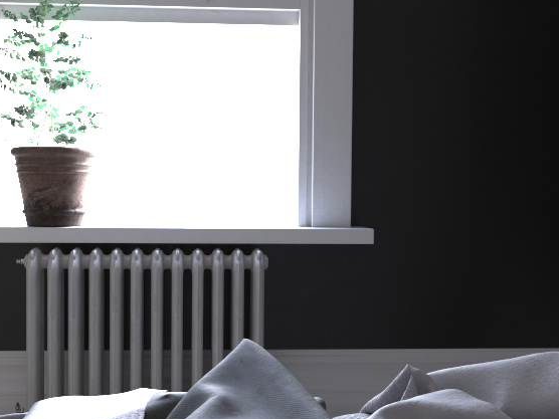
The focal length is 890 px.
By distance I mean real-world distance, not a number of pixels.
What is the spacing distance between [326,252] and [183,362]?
842 millimetres

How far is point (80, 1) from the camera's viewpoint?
13.0ft

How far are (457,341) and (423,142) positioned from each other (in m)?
0.97

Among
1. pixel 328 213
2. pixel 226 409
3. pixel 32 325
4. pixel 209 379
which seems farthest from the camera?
pixel 328 213

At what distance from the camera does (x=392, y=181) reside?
13.9ft

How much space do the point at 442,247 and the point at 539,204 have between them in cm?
51

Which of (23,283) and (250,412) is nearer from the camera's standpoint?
(250,412)

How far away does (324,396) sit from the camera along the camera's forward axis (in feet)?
13.8

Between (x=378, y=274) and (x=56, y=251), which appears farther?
(x=378, y=274)

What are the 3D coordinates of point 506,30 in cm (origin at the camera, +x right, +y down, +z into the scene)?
(107, -85, 427)

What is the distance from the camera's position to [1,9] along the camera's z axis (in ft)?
12.2

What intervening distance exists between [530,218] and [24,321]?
2.44 metres

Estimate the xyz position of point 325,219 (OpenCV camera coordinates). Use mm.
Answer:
(208, 46, 4068)

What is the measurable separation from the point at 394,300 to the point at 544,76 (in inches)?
50.7

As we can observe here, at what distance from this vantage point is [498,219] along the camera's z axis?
14.1 feet

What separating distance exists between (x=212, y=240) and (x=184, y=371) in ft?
2.28

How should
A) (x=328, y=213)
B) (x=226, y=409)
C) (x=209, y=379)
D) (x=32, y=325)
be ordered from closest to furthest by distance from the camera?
1. (x=226, y=409)
2. (x=209, y=379)
3. (x=32, y=325)
4. (x=328, y=213)

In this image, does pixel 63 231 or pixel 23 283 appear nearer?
pixel 63 231

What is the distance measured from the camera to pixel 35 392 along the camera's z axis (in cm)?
372

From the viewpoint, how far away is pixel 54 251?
3.73 m

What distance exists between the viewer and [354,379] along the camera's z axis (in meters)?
4.22

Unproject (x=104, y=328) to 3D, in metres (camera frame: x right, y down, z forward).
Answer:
(-0.82, 0.55, 4.11)

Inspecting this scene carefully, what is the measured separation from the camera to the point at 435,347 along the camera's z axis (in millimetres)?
4281
